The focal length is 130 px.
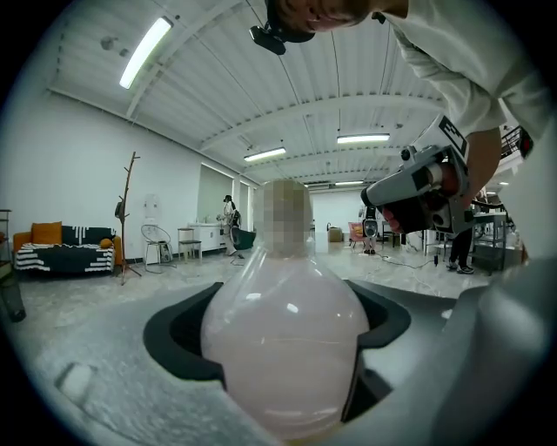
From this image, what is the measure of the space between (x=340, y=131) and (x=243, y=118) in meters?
2.218

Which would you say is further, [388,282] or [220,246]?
[220,246]

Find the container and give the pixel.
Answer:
(283, 341)

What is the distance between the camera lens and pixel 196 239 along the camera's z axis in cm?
276.5

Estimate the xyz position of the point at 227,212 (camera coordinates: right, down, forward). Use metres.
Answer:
(-1.300, -0.235, 3.154)

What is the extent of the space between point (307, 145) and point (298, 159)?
69.5 cm

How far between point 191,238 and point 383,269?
392.7 cm

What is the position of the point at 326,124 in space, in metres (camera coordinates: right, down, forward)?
(1.039, -2.140, 2.399)

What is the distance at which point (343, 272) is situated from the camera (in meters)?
1.946

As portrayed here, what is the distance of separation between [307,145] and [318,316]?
4006mm

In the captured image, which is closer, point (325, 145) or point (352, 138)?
point (352, 138)

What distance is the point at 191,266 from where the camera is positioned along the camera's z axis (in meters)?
2.100

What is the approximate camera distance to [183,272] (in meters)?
1.756

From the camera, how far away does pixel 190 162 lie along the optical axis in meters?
2.875

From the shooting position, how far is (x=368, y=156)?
131.23 inches

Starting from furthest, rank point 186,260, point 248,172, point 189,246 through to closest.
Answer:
1. point 248,172
2. point 189,246
3. point 186,260

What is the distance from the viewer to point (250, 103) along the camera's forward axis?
1881 millimetres

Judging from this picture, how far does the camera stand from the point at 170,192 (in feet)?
7.967
